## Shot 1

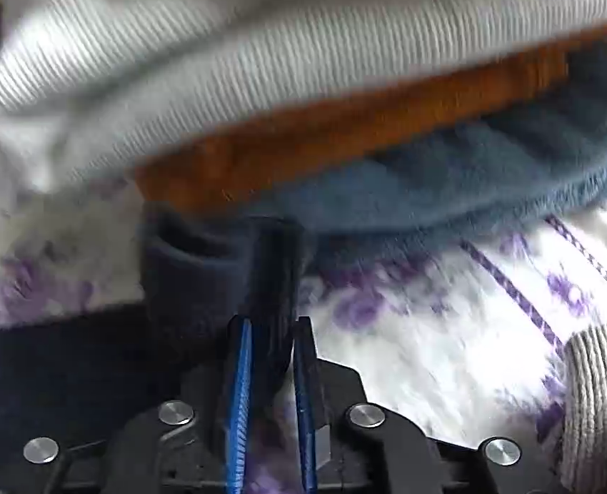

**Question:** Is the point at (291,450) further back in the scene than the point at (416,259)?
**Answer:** no

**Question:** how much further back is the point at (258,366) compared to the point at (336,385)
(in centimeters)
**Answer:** about 2.7 centimetres

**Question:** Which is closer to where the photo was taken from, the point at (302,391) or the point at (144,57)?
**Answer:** the point at (144,57)

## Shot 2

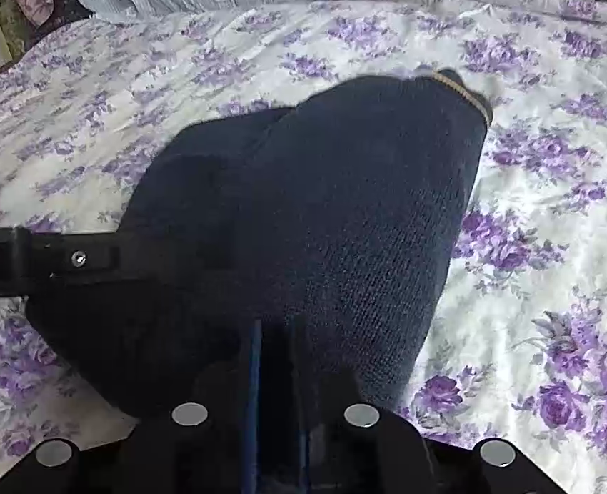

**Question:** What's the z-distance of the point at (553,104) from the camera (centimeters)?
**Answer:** about 29.9 centimetres

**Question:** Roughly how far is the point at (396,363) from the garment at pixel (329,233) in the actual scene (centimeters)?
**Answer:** about 5.1 centimetres

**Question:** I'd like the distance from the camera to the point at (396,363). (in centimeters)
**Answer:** about 13.8 centimetres

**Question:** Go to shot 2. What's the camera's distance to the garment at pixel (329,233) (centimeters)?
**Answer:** about 15.6 centimetres

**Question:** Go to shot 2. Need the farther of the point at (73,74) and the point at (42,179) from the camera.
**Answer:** the point at (73,74)

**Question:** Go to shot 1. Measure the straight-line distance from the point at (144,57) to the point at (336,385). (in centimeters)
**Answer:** about 7.6 centimetres

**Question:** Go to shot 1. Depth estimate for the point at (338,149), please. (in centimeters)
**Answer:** about 10.1 centimetres

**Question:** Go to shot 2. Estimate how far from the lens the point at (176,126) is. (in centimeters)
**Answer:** about 34.3 centimetres

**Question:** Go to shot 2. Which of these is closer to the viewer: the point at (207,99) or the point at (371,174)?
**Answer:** the point at (371,174)

